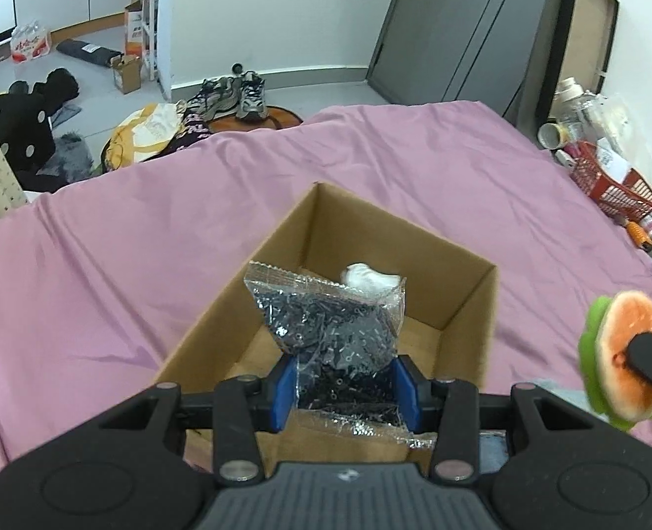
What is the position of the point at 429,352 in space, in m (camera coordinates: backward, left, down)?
(-0.282, -0.083, 0.070)

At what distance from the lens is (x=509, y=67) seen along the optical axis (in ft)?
3.144

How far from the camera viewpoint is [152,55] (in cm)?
116.5

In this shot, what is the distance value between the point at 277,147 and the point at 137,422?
0.361m

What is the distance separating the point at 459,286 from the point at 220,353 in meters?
0.174

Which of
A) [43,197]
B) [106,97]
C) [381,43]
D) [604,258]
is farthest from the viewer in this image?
[381,43]

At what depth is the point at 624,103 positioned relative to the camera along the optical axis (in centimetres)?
67.2

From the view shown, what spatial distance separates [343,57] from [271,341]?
4.803 ft

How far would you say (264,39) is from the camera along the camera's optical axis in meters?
1.148

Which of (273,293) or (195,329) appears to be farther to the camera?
(195,329)

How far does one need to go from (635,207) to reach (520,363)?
1.666 feet

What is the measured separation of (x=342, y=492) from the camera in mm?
53

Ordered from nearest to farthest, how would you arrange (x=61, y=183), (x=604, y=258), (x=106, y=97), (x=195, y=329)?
(x=195, y=329), (x=604, y=258), (x=61, y=183), (x=106, y=97)

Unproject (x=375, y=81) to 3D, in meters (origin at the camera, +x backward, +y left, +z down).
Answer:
(-1.504, -0.212, -0.829)

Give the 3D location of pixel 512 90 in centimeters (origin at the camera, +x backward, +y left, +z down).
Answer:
(-98.0, -59.5, -57.3)

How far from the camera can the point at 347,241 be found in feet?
0.924

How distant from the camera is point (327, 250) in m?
0.296

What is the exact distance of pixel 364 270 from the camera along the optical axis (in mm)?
277

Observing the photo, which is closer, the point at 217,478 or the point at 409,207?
the point at 217,478

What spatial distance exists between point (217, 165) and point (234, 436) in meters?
0.339

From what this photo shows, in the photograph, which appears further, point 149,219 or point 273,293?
point 149,219

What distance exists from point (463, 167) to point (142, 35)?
1.475 meters

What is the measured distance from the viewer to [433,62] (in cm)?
120.5
